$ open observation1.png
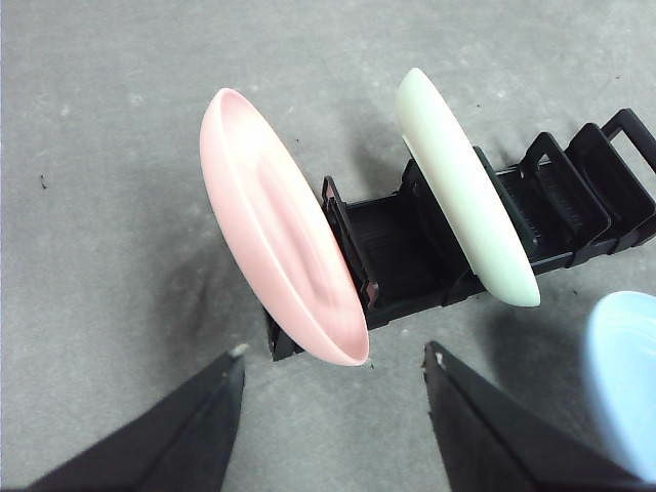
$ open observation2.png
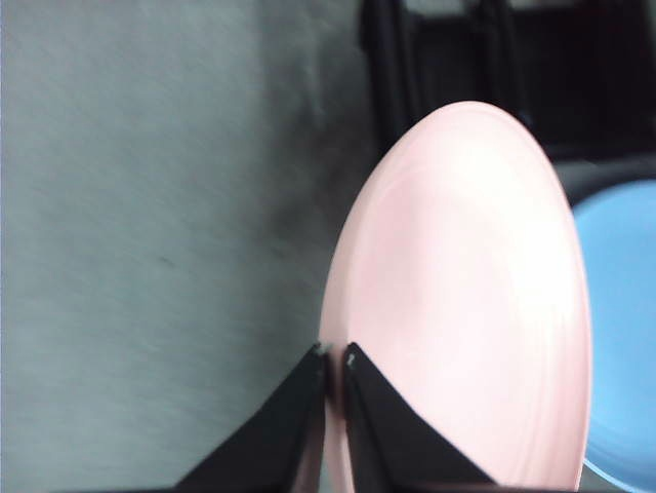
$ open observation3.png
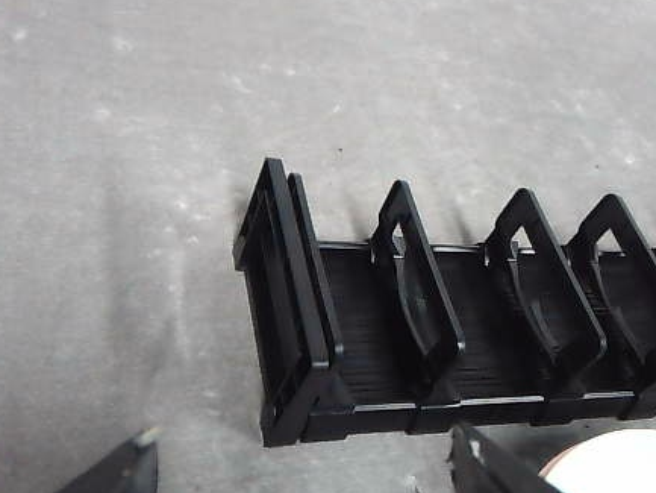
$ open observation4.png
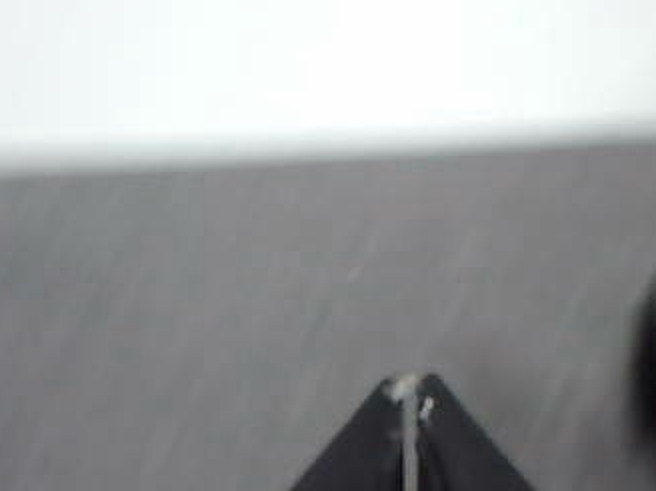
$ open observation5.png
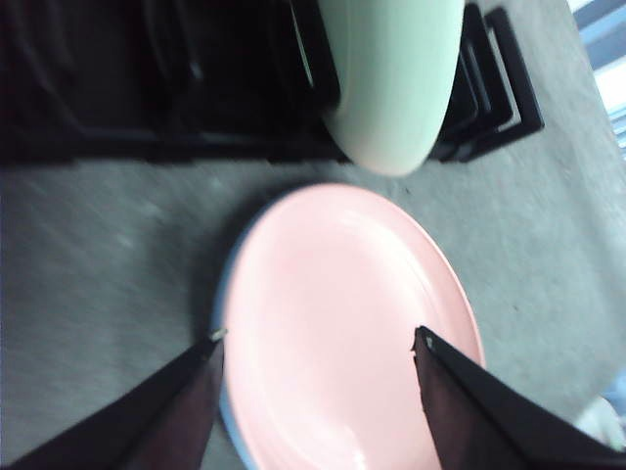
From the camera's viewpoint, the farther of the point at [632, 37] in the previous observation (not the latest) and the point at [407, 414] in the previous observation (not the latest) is the point at [632, 37] in the previous observation (not the latest).
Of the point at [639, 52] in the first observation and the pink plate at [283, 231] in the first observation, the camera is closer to the pink plate at [283, 231] in the first observation.
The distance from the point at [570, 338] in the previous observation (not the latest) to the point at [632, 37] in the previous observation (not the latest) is 335 millimeters.
